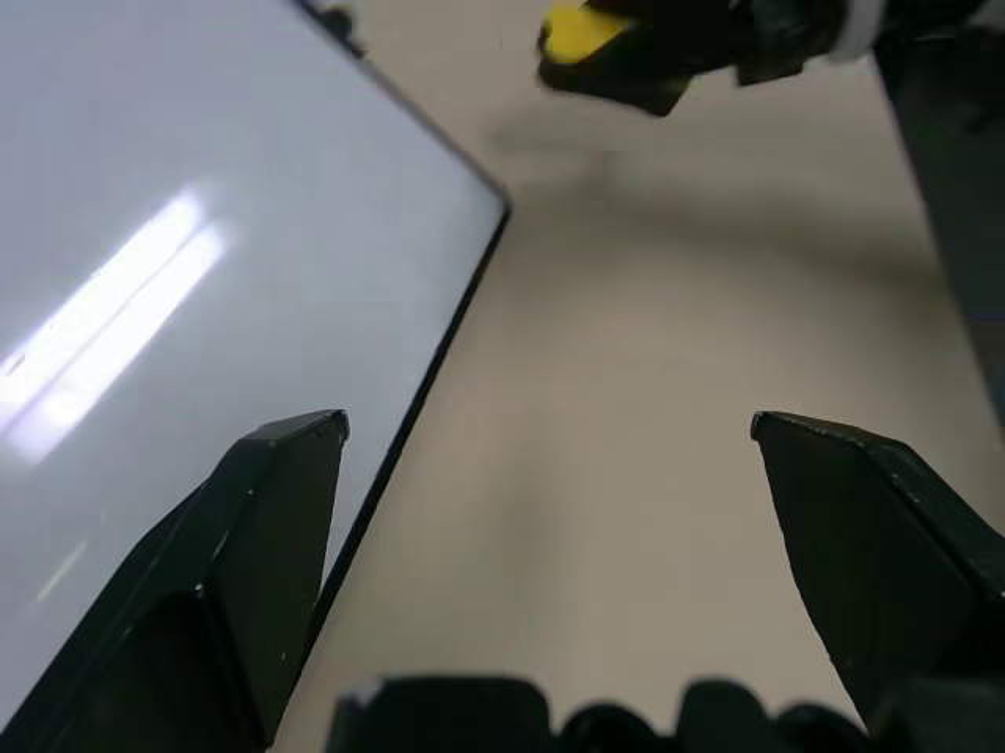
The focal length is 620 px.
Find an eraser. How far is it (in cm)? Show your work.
Pixel: (581, 30)
Endpoints: (544, 32), (622, 32)
Span in pixels = 622 - 544 = 78 px
Actual span ≈ 3.2 cm
Depth = focal length · actual span / span in pixels = 620 · 3.2 / 78 = 25.4 cm
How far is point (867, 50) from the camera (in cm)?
23.1
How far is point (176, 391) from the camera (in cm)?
16.9
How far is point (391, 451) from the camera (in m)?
0.207
